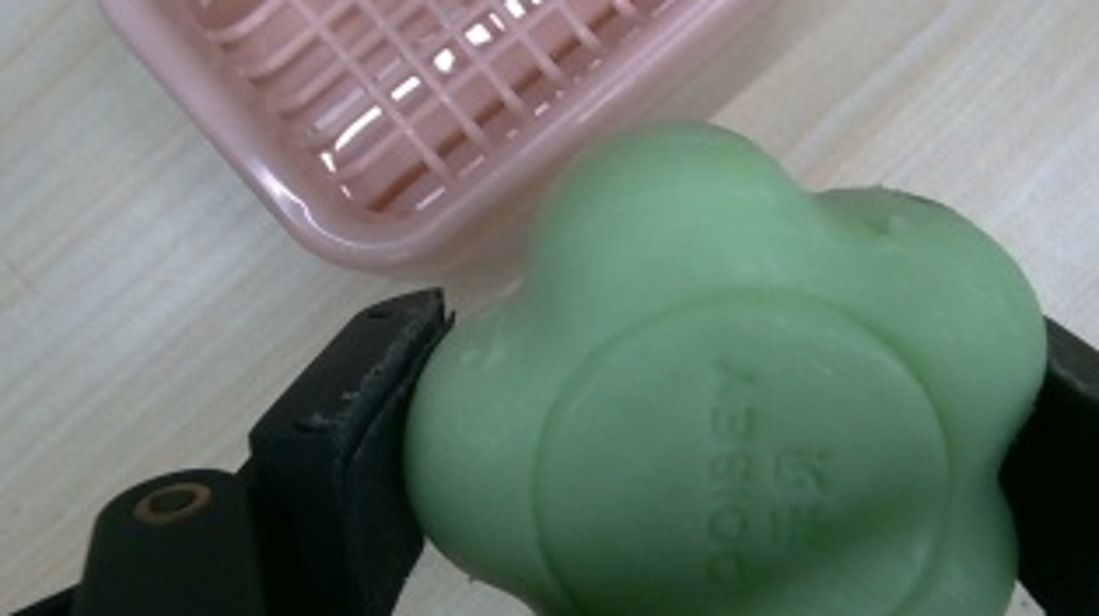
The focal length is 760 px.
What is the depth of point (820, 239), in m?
0.066
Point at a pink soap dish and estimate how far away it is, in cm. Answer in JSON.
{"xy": [400, 29], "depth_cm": 15.2}
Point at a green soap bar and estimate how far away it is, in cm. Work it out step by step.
Location: (715, 421)
Edges: (421, 387), (997, 465)
Size in the image = √((997 - 421)² + (465 - 387)²) = 581 px
Actual size ≈ 5.6 cm
Depth = focal length × actual size / size in the image = 760 × 5.6 / 581 = 7.3 cm
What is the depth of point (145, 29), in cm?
13.1
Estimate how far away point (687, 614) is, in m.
0.073
